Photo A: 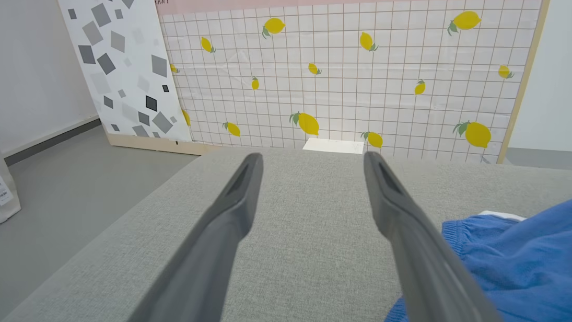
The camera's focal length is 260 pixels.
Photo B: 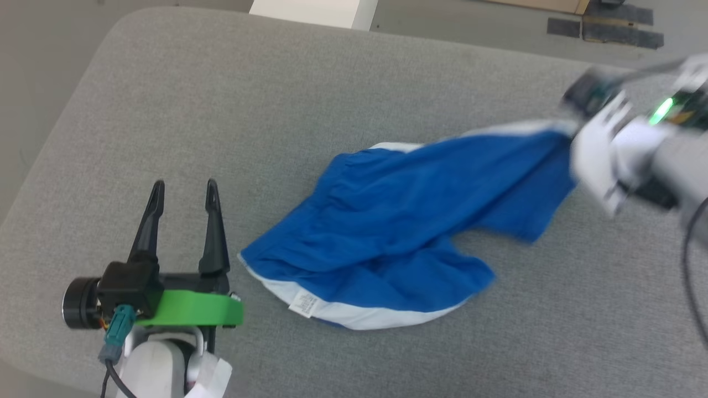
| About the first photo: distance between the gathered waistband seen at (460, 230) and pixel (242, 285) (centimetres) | 23 |
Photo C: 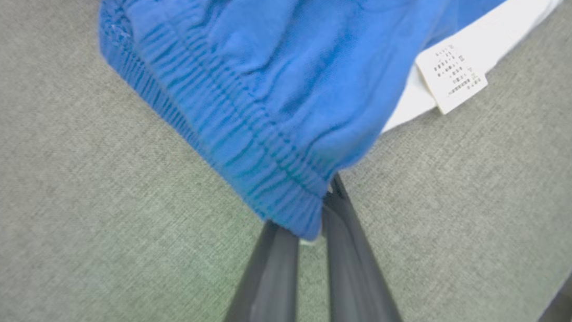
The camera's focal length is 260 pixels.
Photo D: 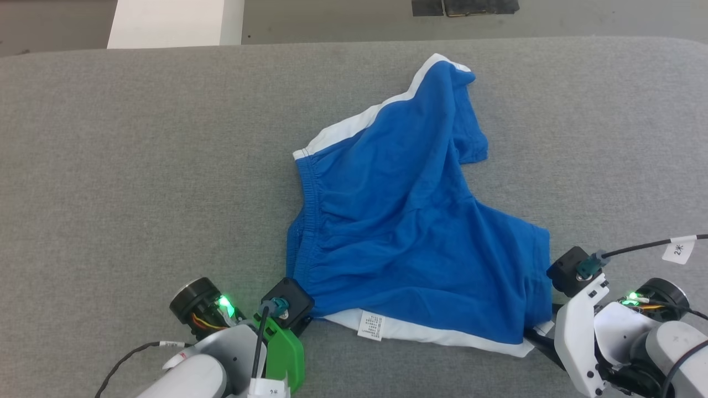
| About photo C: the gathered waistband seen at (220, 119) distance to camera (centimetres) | 9 |
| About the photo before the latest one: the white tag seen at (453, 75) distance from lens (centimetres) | 10 |
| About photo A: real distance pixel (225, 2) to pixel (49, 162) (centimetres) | 128 |
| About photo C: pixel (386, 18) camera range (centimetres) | 10 |
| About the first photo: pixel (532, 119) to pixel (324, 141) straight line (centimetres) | 79 |
